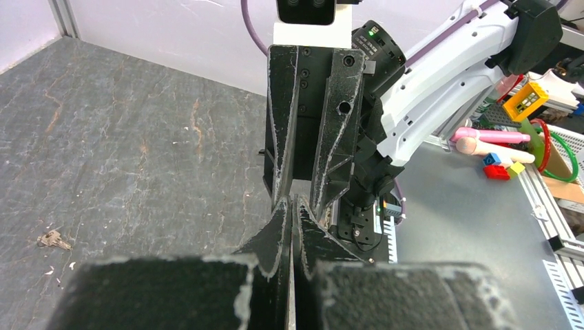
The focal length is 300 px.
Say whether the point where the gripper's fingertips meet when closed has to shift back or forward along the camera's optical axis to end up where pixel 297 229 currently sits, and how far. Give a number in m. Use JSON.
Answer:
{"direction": "back", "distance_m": 0.047}

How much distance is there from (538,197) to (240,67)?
0.834 metres

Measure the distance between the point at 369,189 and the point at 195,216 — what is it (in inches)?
11.84

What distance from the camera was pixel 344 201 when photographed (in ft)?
1.889

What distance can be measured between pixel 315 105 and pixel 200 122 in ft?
1.588

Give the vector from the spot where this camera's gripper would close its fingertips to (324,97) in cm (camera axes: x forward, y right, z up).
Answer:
(6.5, 2.2, 6.8)

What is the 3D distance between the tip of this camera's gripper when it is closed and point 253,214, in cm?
39.5

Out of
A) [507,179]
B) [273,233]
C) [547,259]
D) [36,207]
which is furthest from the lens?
[507,179]

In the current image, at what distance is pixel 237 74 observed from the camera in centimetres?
77.0

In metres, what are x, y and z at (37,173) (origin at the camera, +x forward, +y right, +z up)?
(0.483, -0.424, -0.012)

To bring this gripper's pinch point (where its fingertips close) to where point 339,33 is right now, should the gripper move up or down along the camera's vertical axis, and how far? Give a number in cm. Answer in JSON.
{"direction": "up", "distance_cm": 11.5}

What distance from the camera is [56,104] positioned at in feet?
1.908

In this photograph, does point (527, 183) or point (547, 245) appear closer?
point (547, 245)

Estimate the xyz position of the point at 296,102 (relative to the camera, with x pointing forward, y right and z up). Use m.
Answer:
(0.199, 0.000, 0.042)

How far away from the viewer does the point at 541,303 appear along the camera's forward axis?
55.7 centimetres

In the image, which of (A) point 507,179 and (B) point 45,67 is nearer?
(B) point 45,67

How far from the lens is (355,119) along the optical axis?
7.85 inches

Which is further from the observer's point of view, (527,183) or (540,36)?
(527,183)

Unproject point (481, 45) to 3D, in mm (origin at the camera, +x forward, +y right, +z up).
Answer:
(331, 207, 135)

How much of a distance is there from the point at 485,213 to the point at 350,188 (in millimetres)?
362

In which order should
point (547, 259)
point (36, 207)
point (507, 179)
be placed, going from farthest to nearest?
1. point (507, 179)
2. point (547, 259)
3. point (36, 207)

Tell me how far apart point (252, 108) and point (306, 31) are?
51.1cm

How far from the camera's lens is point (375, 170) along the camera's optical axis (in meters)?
0.486

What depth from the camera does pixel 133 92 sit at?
0.653m

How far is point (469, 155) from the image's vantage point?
803mm

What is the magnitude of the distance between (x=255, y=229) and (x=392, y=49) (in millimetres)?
361

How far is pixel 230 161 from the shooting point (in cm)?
59.6
